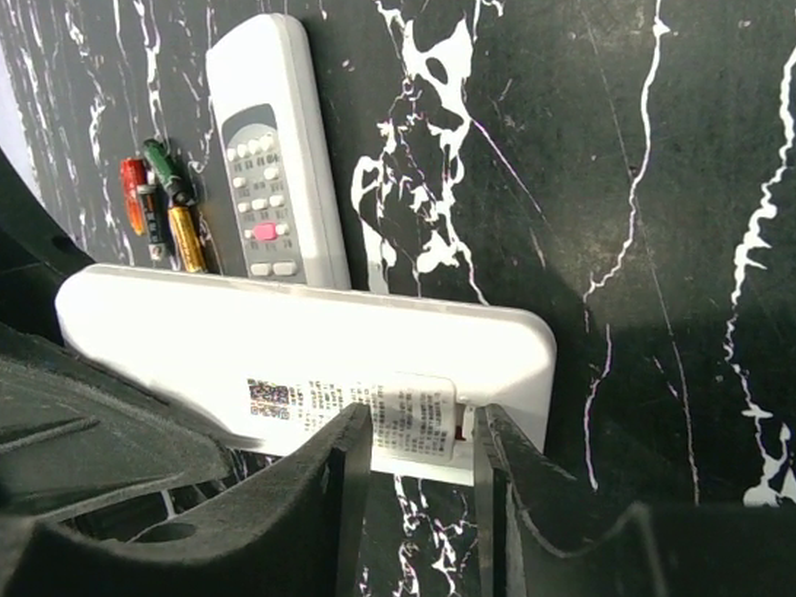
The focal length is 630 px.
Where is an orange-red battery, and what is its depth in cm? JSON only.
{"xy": [130, 168], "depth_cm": 35.6}
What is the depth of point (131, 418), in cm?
16.1
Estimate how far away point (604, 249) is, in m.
0.14
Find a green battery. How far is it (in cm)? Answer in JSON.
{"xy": [174, 182], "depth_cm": 31.3}
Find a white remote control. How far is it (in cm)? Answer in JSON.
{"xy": [258, 66], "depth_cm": 20.4}
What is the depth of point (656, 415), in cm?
14.2
